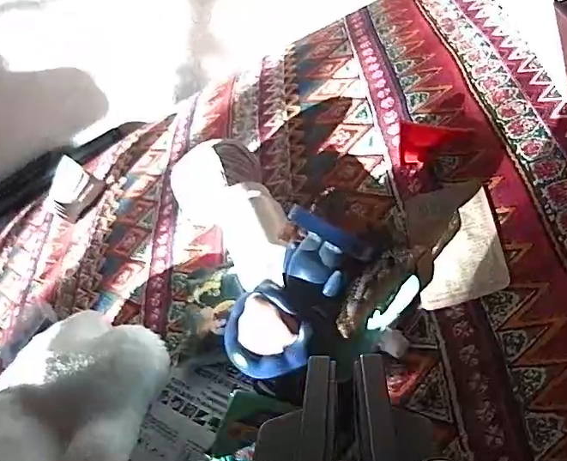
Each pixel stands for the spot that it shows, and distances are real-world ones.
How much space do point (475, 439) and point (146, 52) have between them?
0.616m

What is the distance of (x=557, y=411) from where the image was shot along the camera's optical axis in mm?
200

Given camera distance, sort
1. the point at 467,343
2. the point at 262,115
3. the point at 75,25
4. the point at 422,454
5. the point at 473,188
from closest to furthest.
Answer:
the point at 422,454 < the point at 467,343 < the point at 473,188 < the point at 262,115 < the point at 75,25

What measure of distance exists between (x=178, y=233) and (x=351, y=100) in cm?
18.2

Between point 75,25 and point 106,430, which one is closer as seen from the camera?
point 106,430

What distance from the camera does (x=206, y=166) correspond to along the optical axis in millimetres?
386

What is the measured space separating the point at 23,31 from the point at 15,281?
327 mm

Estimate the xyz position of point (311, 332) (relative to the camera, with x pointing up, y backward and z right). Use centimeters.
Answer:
(-4.7, -23.9, 1.3)

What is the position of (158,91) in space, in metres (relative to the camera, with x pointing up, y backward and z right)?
(0.191, -0.702, -0.176)

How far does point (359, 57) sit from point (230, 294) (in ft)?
0.828

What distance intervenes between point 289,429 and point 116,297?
37.1cm

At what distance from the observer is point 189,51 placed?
0.662m

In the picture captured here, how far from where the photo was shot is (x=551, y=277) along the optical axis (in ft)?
0.788

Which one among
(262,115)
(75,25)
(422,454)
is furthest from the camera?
(75,25)

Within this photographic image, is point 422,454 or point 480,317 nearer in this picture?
point 422,454

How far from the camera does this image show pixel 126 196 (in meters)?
0.536

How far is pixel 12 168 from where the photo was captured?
0.765 metres

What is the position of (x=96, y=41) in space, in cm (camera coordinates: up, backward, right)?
(24.8, -64.0, -25.2)

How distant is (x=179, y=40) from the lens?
650mm

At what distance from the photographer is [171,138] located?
1.839ft

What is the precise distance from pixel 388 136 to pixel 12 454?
328 millimetres

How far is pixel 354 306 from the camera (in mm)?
249

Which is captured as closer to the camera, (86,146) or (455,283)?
(455,283)
